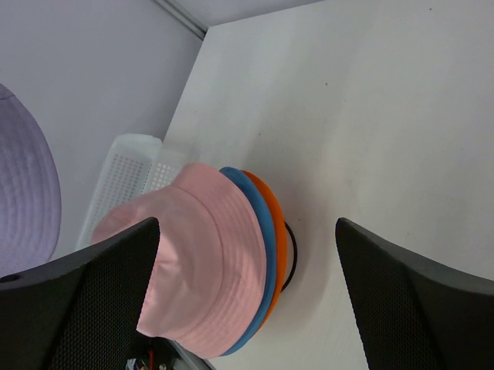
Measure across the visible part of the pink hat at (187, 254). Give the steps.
Actual span ≈ 20.1 cm
Opposite edges: (155, 191), (233, 343)
Span in pixels = √((233 − 155)² + (343 − 191)²) = 171 px
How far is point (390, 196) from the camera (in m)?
0.40
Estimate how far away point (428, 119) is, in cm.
39.1
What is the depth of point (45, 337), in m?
0.07
